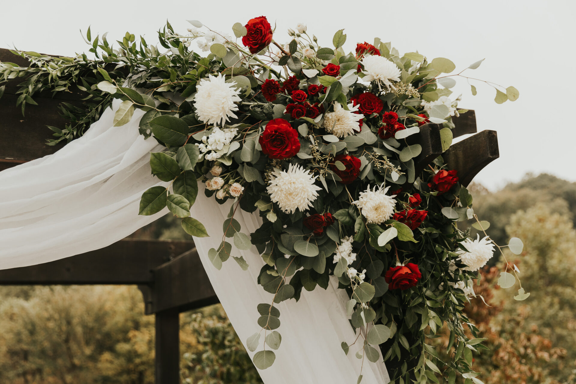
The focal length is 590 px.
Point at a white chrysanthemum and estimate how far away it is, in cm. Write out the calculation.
Position in the image: (293, 189)
Edges: (268, 186), (321, 189)
Apparent span = √((321 − 268)² + (189 − 186)²) = 53 px
Real span ≈ 12.0 cm
Distance from the camera = focal length × real span / apparent span = 590 × 12.0 / 53 = 133.6 cm
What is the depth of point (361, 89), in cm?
157.1
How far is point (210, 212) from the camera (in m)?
1.471
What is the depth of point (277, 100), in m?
1.461
